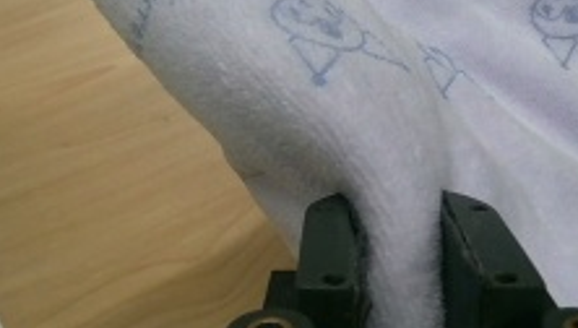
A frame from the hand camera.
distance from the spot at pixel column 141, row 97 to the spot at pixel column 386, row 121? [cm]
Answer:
~27.3 cm
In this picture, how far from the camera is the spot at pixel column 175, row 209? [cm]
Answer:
~28.5 cm
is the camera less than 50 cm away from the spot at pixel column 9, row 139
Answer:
Yes
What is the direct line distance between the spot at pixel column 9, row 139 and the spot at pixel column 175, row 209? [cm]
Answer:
~10.8 cm
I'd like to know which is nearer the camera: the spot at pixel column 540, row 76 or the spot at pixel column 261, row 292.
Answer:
The spot at pixel column 540, row 76
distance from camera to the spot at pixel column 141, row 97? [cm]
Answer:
~34.8 cm
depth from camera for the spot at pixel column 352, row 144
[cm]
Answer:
~9.5 cm
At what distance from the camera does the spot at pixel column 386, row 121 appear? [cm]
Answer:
~9.8 cm
